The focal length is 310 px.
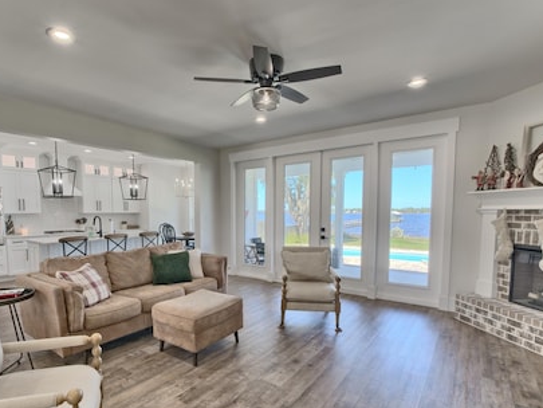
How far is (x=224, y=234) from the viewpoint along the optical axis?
646 cm

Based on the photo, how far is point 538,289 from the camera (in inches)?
142

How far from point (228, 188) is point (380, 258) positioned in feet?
10.5

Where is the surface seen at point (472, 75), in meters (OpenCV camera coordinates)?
(1.91, -1.20, 3.42)

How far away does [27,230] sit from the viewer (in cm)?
627

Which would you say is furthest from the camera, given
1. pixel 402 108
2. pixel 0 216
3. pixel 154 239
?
pixel 154 239

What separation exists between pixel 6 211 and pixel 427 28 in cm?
744

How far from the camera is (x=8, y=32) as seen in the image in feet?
7.29

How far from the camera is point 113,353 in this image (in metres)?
2.68

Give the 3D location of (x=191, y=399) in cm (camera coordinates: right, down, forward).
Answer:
(-60, 143, 206)

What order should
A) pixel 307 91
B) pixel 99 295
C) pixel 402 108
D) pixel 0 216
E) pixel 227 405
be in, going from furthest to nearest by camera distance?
pixel 0 216 > pixel 402 108 > pixel 307 91 > pixel 99 295 > pixel 227 405

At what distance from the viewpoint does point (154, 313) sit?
9.02 feet

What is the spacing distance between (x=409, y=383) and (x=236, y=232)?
4415 millimetres

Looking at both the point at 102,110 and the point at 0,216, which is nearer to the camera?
the point at 102,110

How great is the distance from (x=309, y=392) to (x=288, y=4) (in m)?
2.70

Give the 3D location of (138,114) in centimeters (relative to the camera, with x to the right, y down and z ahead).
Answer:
(-186, -119, 421)

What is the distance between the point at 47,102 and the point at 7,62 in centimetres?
106

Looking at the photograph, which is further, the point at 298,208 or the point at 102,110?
the point at 298,208

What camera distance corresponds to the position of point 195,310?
266 cm

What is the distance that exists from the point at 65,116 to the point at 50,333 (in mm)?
2815

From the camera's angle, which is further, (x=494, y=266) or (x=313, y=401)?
(x=494, y=266)

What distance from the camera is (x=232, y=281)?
5829 millimetres

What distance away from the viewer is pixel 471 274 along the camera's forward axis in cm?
423
